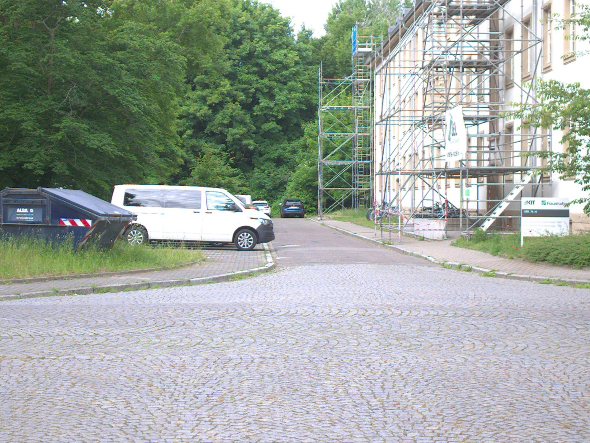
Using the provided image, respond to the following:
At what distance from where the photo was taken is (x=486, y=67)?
48.4 meters

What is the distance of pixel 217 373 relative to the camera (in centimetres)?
1078

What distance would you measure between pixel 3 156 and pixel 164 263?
2871cm

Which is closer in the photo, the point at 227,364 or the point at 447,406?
the point at 447,406

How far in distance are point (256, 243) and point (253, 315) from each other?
2322 centimetres

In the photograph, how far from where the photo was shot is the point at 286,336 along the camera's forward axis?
13584 millimetres

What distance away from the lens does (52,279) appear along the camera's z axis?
2321 centimetres

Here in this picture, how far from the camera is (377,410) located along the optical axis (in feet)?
29.6

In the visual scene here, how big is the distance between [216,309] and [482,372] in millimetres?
6112

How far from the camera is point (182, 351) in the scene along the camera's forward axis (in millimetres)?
12343

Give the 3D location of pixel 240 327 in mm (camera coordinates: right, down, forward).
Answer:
(-627, 1213, 14580)

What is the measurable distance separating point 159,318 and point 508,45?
32.9 m

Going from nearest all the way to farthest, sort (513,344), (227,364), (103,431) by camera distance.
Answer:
(103,431)
(227,364)
(513,344)

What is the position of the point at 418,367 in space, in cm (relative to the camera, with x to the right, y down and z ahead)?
(110, 130, 1131)

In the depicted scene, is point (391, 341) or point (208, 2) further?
point (208, 2)

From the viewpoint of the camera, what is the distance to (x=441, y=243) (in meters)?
40.9

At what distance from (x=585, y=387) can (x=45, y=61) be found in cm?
5170

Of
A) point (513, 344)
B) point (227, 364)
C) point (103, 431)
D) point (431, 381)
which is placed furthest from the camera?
point (513, 344)

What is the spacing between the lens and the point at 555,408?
30.2ft

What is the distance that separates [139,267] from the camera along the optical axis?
25533 millimetres

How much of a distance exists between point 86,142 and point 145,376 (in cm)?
5077

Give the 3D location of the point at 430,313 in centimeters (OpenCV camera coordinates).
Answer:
(173, 116, 1612)

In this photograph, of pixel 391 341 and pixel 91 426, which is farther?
pixel 391 341
